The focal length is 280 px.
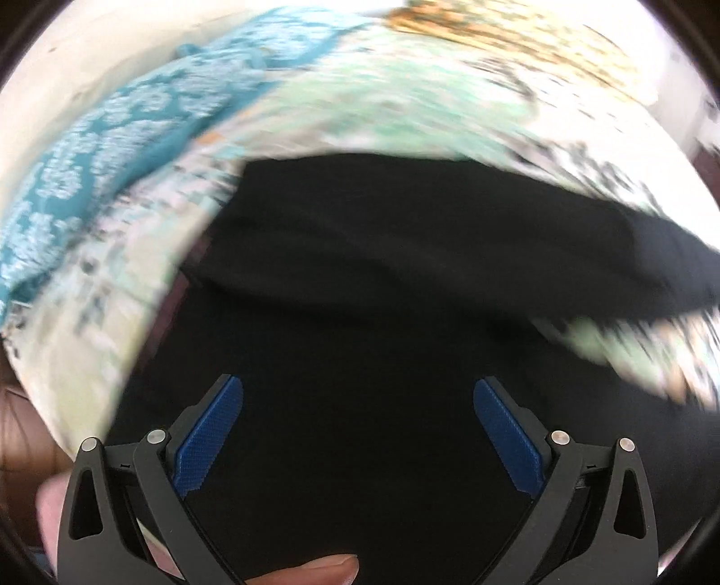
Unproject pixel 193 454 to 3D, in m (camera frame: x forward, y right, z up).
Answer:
(0.063, -0.048, -0.046)

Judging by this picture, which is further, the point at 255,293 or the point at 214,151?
the point at 214,151

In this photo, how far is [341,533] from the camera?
0.355 ft

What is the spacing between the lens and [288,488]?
0.399ft

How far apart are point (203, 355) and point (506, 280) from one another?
20.8 cm

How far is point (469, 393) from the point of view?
0.138 m

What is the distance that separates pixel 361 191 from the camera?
22.6 centimetres

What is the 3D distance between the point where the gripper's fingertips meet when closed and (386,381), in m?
0.025

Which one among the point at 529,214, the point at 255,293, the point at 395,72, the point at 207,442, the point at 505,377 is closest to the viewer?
the point at 207,442

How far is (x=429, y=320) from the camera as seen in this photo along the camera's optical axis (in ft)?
0.511

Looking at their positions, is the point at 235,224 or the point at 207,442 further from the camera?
the point at 235,224

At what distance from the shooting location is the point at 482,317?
154 mm

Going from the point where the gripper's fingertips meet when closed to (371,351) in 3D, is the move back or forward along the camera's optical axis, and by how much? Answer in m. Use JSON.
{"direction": "forward", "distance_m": 0.023}

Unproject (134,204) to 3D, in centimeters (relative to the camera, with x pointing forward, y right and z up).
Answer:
(27.8, -30.8, 13.1)

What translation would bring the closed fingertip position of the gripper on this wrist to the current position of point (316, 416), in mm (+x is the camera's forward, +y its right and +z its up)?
(10, -21, -29)

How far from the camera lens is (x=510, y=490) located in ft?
0.356

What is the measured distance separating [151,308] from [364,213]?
202mm

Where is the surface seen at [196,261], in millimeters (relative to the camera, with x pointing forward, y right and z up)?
(196, -129, 30)

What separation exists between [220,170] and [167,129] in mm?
186

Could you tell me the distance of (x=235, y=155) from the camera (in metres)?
0.297

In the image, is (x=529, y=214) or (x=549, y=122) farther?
(x=549, y=122)

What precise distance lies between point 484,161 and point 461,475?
305 mm

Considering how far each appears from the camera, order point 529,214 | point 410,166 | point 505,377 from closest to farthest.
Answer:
point 505,377 < point 529,214 < point 410,166

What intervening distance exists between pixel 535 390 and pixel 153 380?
9.92 inches

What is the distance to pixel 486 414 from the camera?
3.60 inches

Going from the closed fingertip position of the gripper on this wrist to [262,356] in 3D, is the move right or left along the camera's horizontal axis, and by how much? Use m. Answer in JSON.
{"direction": "left", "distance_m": 0.057}

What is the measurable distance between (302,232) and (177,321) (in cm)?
11.6
